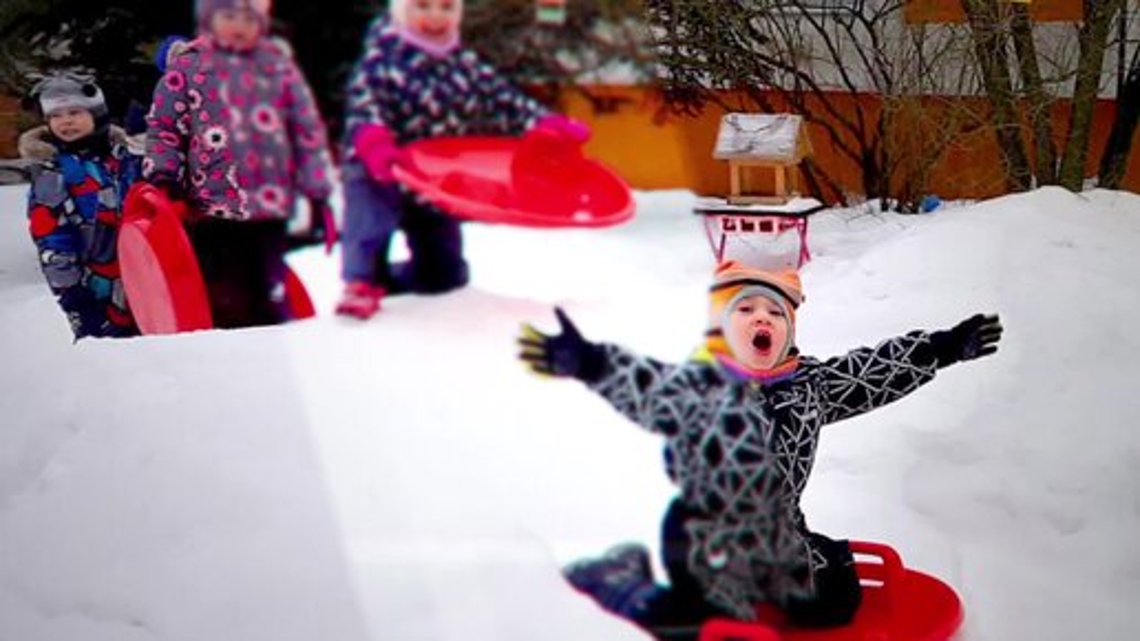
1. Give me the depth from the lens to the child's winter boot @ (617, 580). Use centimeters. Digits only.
382.3
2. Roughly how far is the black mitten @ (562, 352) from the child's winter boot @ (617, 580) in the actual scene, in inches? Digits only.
19.8
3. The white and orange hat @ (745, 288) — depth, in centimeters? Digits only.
385.8
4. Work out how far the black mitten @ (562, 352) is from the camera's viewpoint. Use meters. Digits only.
3.652
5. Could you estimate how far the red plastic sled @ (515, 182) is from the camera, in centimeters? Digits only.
359.3
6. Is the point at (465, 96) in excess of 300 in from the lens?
no
